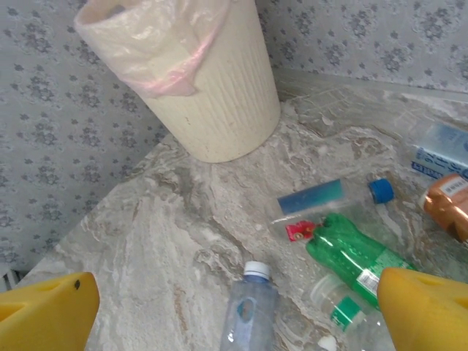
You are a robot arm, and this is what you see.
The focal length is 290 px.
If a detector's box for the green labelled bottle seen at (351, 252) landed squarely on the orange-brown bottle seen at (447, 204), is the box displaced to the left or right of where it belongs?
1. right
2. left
1. right
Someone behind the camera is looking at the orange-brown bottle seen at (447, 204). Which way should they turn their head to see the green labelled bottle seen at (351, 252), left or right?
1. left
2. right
1. left
